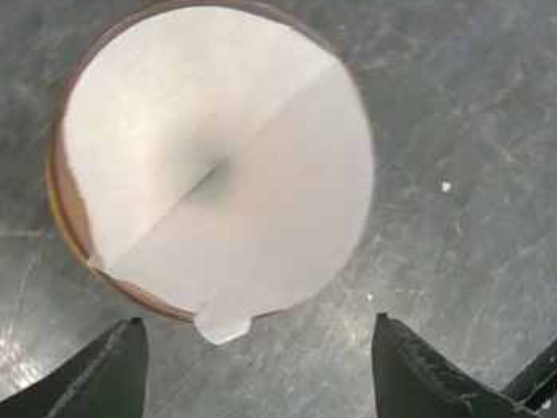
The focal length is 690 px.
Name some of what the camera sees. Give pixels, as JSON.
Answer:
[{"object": "filter", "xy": [219, 168]}]

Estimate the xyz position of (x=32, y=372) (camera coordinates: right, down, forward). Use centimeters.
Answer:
(-15.3, 10.2, 42.1)

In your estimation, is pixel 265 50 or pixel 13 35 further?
pixel 13 35

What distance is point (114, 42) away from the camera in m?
0.234

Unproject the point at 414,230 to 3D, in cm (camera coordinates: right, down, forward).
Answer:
(9.7, 1.6, 49.7)

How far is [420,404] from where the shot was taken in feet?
0.309

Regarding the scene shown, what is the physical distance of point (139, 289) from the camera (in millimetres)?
222

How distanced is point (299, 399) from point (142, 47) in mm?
302

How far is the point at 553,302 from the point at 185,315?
0.389m

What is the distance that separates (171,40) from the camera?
246 millimetres

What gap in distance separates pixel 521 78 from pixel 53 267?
0.362 m

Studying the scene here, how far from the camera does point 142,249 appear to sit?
23.6cm

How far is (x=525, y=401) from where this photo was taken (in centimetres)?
52.0

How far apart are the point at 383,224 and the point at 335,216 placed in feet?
0.807

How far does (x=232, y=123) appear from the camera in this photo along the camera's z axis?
0.892 feet

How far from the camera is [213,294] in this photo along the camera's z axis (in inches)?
9.22

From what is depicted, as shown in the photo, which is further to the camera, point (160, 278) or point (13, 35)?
point (13, 35)
